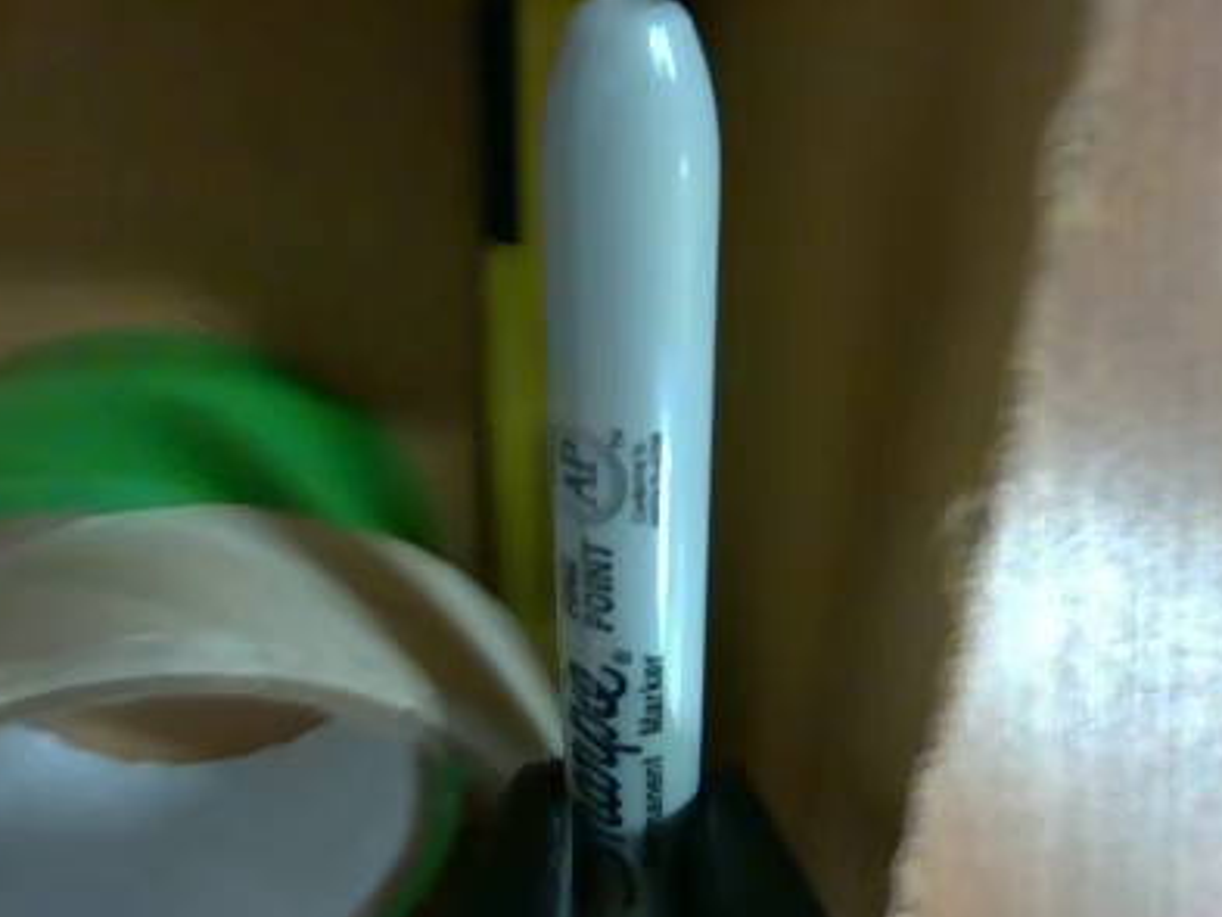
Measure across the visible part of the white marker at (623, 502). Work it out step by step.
Physical span ≈ 1.1 cm
Edge pixels: (555, 502), (707, 502)
Apparent span = 707 - 555 = 152 px
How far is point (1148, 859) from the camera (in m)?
0.26
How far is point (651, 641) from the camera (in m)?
0.08
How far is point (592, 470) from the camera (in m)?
0.07
